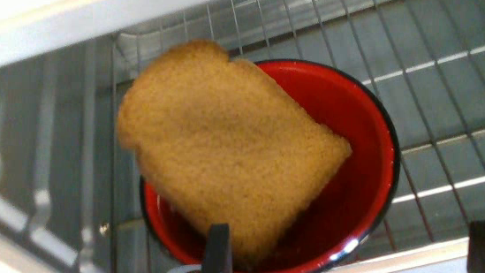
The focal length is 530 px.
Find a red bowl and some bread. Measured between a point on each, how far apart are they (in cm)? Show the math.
Red bowl: pixel (349, 208), depth ~ 31.9 cm
Bread: pixel (227, 147), depth ~ 32.5 cm
Difference across the image ~ 8.1 cm
Depth difference = 32.5 - 31.9 = 0.6 cm
Distance = sqrt(difference across the image**2 + depth difference**2) = sqrt(8.1**2 + 0.6**2) = 8.1 cm
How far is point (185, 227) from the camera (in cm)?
32.1
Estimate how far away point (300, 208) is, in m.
0.323
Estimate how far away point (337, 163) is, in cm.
33.3
